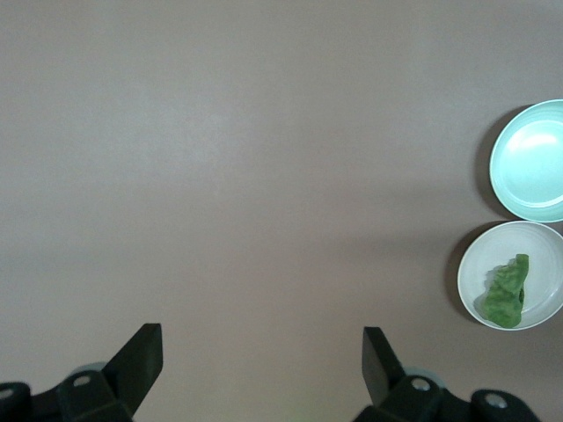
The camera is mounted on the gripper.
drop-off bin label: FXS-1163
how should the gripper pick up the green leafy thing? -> Gently, with a light pinch
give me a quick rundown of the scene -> Two round dishes sit at the right edge of a plain, light greyish-beige surface, a teal one above a white one. The white one holds a green leafy item. Two black gripper parts poke in from the bottom, and the rest of the surface is clear.
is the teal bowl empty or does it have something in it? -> Empty
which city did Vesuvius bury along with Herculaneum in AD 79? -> Vesuvius buried Pompeii.
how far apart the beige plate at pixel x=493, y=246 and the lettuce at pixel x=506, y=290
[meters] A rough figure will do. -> About 0.08 metres
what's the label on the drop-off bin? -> The drop-off bin label is FXS-1163.
